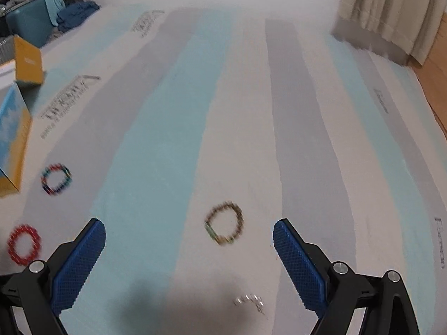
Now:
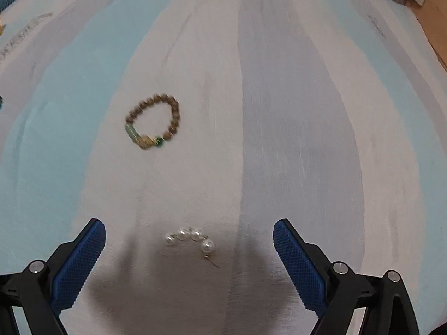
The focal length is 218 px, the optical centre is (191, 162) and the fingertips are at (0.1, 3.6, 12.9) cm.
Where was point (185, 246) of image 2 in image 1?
[247, 304]
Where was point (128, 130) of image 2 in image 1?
[208, 229]
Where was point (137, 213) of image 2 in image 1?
[217, 286]
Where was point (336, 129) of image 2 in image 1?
[341, 220]
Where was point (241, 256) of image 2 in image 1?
[280, 308]
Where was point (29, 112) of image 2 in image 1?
[107, 195]
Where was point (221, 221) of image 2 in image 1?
[268, 287]
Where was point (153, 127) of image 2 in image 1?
[225, 228]
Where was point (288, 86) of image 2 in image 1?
[311, 188]
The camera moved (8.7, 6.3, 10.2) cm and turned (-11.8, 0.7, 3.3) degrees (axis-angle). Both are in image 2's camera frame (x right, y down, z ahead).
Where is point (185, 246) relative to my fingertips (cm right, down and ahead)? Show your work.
Match in image 1: (247, 304)
Lens distortion: too large to triangulate
Depth by eye ≈ 17.3 cm
Right of the camera ≈ -0.5 cm
Down from the camera ≈ 7.1 cm
From the fingertips = (right, down, depth) - fingertips = (-0.5, 7.1, 17.3) - (0.1, 3.6, 12.9) = (-0.6, 3.5, 4.4) cm
Between the fingers? no
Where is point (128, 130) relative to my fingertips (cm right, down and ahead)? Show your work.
Match in image 1: (208, 229)
Lens distortion: small
Corrected for the turn = (208, 229) rotated by (11.8, -0.7, -3.3) degrees = (207, 181)
Shift in x = 207 - 128 = 79 px
Pixels from centre = 207 - 191 = 16 px
Depth = (focal length * move right - pixels from centre * move ahead) / shift = (218 * 8.7 - 16 * 10.2) / 79 = (1896.6 - 163.2) / 79 = 1733.4 / 79 = 21.9 cm
Right of the camera ≈ -6.6 cm
Down from the camera ≈ -3.4 cm
From the fingertips = (right, down, depth) - fingertips = (-6.6, -3.4, 21.9) - (0.1, 3.6, 12.9) = (-6.7, -7.0, 9.0) cm
Between the fingers? no
